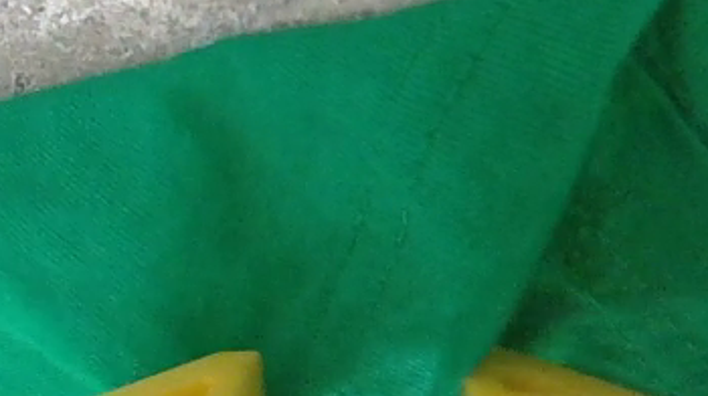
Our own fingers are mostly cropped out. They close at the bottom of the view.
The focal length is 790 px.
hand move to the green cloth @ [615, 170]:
right 2.7cm, up 2.9cm and forward 0.1cm
